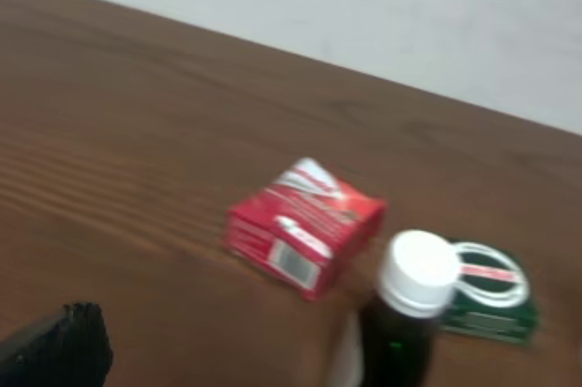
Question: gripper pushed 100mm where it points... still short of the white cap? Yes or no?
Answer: No

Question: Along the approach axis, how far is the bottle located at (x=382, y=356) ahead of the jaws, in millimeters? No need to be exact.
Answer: 84mm

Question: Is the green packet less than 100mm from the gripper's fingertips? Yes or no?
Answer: No

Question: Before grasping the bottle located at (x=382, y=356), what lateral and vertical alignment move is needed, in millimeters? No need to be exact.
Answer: Right by 16mm, down by 103mm

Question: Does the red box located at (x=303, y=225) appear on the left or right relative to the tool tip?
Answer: Left

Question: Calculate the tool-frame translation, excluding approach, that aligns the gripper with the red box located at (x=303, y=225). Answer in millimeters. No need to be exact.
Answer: Left by 25mm, down by 114mm

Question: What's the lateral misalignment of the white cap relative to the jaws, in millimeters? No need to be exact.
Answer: Right by 28mm

